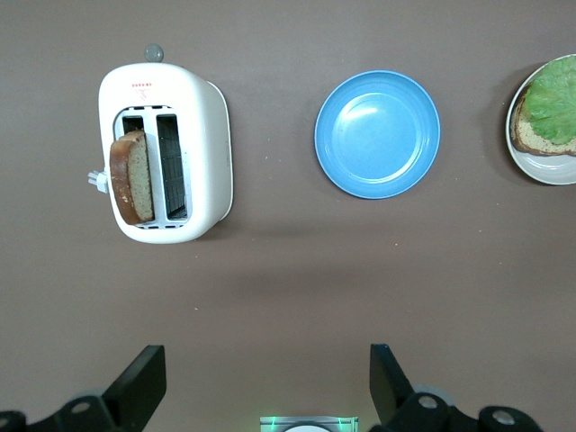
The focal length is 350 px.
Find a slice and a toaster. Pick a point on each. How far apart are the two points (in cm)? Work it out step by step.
Slice: pixel (129, 152), depth ≈ 37.8 cm
Toaster: pixel (155, 98), depth ≈ 40.6 cm
Gap across the image ≈ 7.1 cm
Depth gap = 40.6 - 37.8 = 2.8 cm
Straight-line distance = √(gap across the image² + depth gap²) = √(7.1² + 2.8²) = 7.6 cm
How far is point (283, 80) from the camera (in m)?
0.553
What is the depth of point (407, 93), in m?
0.543
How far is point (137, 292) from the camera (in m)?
0.635
